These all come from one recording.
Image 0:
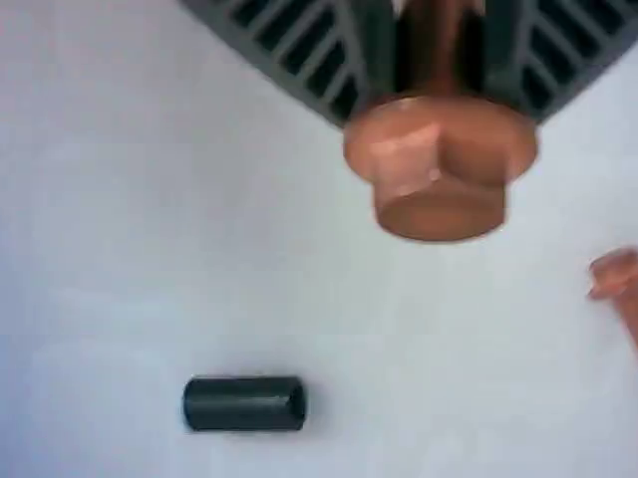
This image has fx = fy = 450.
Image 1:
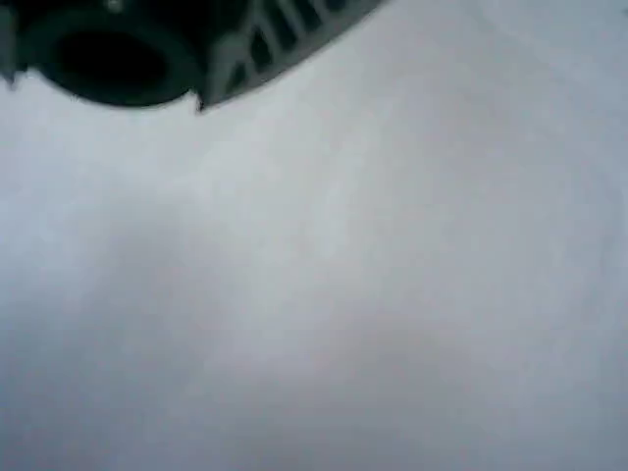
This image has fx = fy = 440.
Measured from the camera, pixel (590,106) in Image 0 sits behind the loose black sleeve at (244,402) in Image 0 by 5.3 centimeters.
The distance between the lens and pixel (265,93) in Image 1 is 15.3 centimeters.
